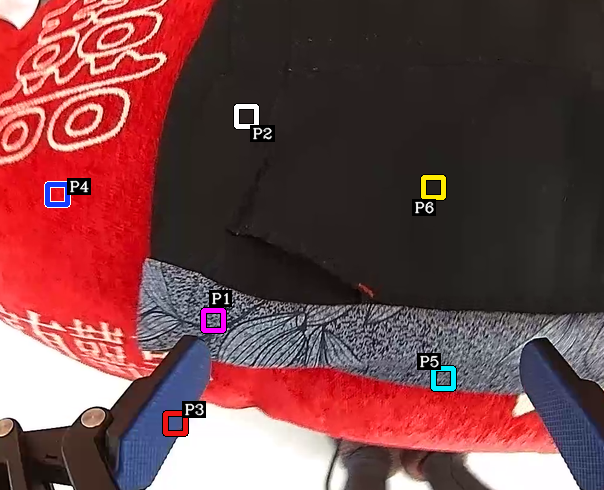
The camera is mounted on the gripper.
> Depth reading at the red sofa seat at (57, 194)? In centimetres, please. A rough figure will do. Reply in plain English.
About 22 cm.
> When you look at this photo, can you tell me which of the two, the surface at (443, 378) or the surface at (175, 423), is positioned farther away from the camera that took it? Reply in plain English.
the surface at (443, 378)
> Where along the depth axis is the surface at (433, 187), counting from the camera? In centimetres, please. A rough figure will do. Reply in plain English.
About 18 cm from the camera.
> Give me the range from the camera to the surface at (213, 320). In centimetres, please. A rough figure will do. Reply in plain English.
Roughly 19 cm from the viewpoint.
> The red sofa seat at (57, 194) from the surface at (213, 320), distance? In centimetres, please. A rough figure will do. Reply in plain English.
About 15 cm, straight-line.
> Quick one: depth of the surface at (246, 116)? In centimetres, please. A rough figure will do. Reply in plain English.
The depth is 21 cm.
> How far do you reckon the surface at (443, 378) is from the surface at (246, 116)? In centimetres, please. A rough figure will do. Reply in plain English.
roughly 19 cm
